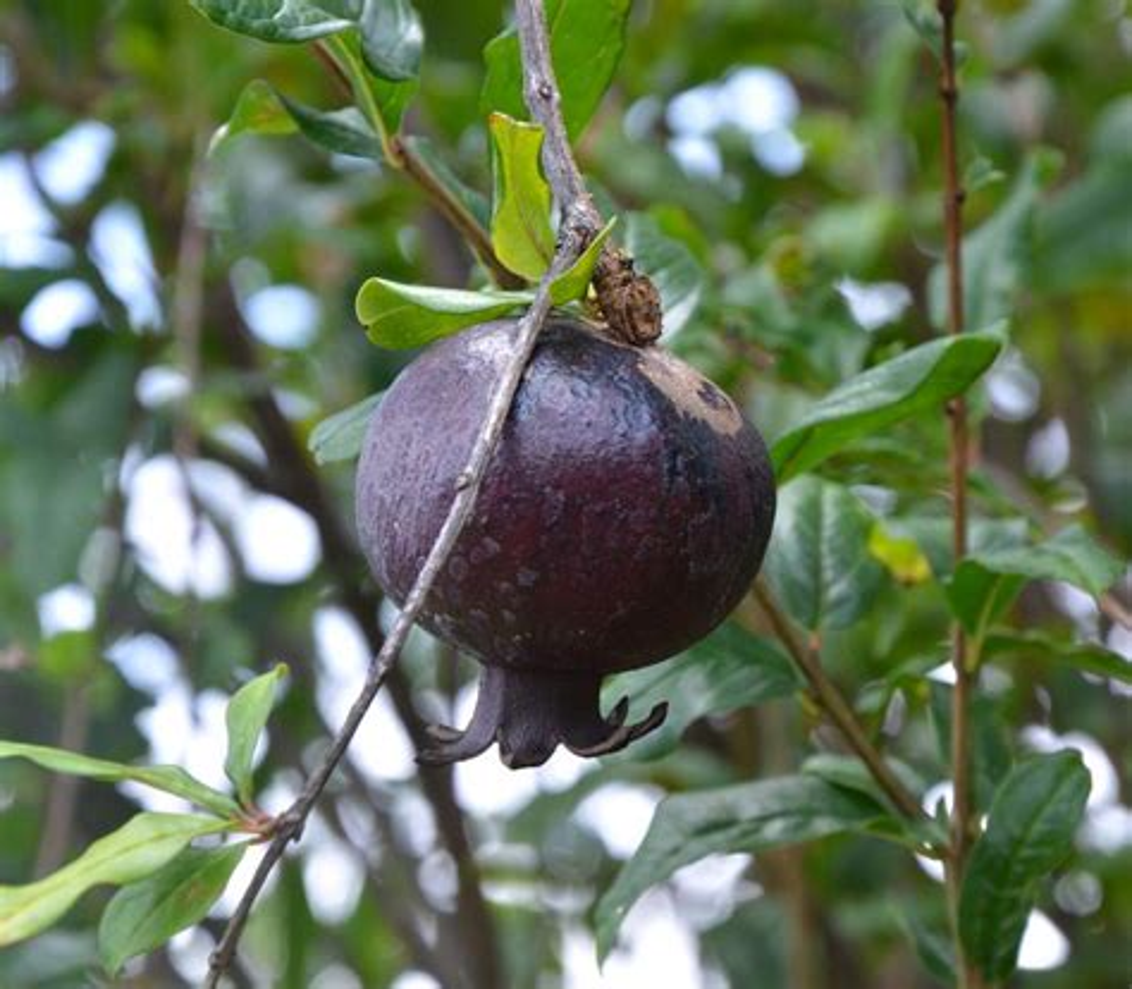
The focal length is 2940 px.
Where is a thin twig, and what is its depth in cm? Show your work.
Position in the image: (837, 705)
Endpoints: (755, 581), (913, 820)
Size in the image = √((913 − 755)² + (820 − 581)²) = 287 px
Real size ≈ 6.6 cm
Depth = focal length × real size / size in the image = 2940 × 6.6 / 287 = 67.6 cm
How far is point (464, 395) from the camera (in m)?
0.535
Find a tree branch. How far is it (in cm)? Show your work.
Position in the image: (431, 187)
Endpoints: (314, 46), (517, 287)
Size in the image = √((517 − 314)² + (287 − 46)²) = 315 px
Real size ≈ 6.6 cm
Depth = focal length × real size / size in the image = 2940 × 6.6 / 315 = 61.6 cm
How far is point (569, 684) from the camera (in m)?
0.554
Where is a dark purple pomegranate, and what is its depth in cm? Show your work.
Position in the image: (567, 526)
Endpoints: (543, 760), (581, 326)
Size in the image = √((581 − 543)² + (760 − 326)²) = 436 px
Real size ≈ 7.9 cm
Depth = focal length × real size / size in the image = 2940 × 7.9 / 436 = 53.3 cm
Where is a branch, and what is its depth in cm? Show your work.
Position in the image: (450, 531)
Endpoints: (213, 983), (543, 22)
Size in the image = √((543 − 213)² + (983 − 22)²) = 1016 px
Real size ≈ 17.6 cm
Depth = focal length × real size / size in the image = 2940 × 17.6 / 1016 = 50.9 cm
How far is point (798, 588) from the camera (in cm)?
72.8
